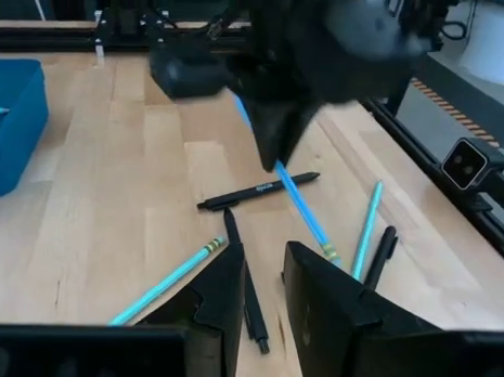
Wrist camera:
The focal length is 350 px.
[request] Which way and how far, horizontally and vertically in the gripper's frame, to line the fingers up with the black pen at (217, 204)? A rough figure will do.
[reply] left: 24 millimeters, down: 68 millimeters
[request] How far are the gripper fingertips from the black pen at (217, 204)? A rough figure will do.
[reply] 239 millimeters
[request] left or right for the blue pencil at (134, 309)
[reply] left
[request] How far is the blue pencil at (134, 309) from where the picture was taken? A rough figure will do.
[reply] 261 millimeters
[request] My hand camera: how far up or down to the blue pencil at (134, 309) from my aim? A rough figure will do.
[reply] down: 111 millimeters
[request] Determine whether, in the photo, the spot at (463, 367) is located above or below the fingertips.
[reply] below
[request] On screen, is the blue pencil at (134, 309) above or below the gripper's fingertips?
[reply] below
